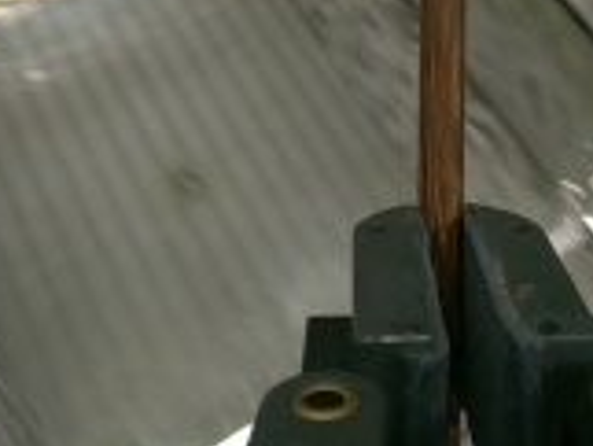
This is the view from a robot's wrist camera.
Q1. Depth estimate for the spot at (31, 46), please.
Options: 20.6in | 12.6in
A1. 12.6in

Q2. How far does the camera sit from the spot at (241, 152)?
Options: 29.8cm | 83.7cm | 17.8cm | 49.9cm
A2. 29.8cm

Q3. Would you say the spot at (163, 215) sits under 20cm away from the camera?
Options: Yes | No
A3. No

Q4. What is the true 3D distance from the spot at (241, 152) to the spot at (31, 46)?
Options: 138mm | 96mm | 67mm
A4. 96mm

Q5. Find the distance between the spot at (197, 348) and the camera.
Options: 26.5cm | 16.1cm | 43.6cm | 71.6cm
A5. 26.5cm

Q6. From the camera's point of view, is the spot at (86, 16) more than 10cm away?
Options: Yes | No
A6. Yes

